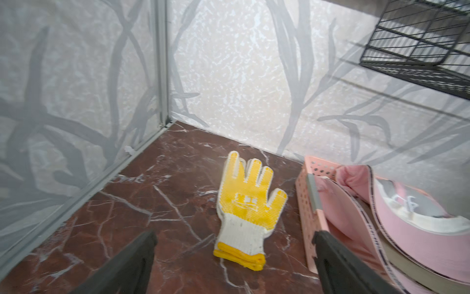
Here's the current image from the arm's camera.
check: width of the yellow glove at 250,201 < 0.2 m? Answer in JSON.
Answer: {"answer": true}
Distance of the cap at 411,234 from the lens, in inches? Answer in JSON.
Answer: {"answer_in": 10.5}
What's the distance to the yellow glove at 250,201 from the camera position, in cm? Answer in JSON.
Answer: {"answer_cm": 33.2}
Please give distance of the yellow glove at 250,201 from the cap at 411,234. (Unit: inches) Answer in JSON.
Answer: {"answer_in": 10.4}
